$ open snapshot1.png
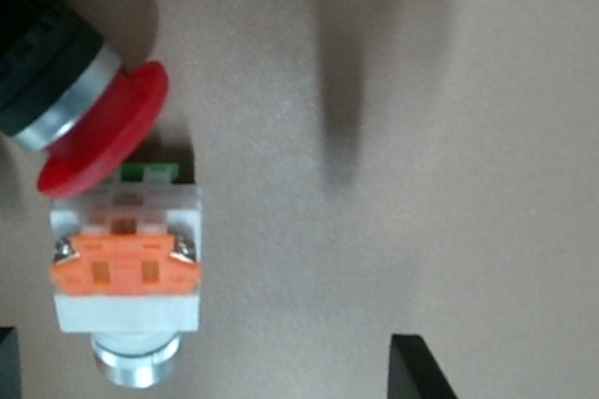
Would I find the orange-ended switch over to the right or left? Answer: Left.
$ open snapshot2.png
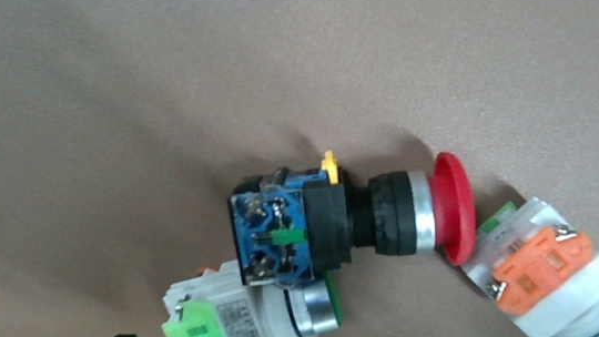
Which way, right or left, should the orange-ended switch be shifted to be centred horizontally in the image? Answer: Left.
